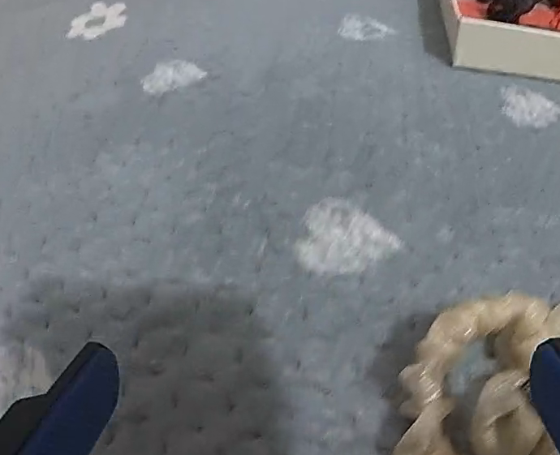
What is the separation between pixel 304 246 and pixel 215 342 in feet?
0.170

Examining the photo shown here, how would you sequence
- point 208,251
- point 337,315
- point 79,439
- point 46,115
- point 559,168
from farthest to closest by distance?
point 46,115 > point 559,168 > point 208,251 > point 337,315 > point 79,439

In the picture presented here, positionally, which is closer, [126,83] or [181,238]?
[181,238]

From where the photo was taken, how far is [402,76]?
0.282m

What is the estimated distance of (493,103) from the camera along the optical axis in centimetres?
26.1

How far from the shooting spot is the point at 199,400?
151 mm

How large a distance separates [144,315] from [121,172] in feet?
0.273

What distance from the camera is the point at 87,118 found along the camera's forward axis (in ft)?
0.858

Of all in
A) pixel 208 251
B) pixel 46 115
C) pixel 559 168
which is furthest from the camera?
pixel 46 115

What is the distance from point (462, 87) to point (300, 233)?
148 millimetres

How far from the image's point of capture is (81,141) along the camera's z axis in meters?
0.247

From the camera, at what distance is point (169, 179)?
223 mm

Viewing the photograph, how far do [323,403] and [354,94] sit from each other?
176 millimetres

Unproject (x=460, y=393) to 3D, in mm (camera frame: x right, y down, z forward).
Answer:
(57, 54, 147)

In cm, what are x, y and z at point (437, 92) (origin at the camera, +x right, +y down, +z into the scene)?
(8.9, -7.6, 26.9)

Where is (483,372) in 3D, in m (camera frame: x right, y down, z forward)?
(0.066, 0.049, 0.152)

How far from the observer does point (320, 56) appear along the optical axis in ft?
0.979

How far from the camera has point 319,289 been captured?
17.9cm

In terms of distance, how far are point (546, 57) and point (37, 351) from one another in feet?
1.023

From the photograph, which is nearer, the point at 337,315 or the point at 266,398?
the point at 266,398

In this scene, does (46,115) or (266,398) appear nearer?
(266,398)

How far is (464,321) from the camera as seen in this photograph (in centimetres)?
13.6

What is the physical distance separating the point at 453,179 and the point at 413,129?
0.132 feet
